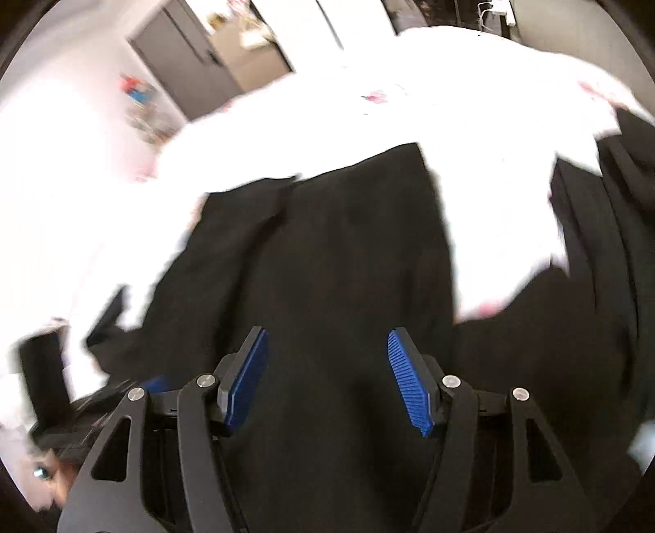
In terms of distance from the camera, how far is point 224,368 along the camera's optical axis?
8.7 cm

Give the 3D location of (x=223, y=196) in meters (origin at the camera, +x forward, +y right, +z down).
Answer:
(0.448, -0.206, -0.143)

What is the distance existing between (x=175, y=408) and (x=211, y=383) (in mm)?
17

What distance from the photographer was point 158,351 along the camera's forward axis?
0.306 metres

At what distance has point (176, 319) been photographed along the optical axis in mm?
323

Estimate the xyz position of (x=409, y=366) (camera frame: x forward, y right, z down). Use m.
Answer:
(0.091, 0.031, 0.038)

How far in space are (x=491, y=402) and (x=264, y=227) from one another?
335 millimetres

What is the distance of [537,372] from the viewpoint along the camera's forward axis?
0.143 metres

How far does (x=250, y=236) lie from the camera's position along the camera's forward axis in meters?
0.345

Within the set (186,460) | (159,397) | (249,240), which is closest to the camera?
(186,460)

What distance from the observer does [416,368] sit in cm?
8.8

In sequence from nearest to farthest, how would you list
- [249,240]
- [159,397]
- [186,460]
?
[186,460] < [159,397] < [249,240]

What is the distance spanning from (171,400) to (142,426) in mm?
18

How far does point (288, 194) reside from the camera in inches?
14.62

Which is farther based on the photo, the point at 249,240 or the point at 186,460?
the point at 249,240

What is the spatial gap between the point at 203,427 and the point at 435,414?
0.071 metres

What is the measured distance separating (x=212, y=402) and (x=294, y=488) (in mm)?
171

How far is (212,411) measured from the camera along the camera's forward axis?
0.220ft

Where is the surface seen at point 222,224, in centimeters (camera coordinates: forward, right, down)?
(39.9, -18.1, -7.8)

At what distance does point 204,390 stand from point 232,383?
0.035 ft

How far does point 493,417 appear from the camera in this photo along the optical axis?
0.062 metres

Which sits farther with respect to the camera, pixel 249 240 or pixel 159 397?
pixel 249 240
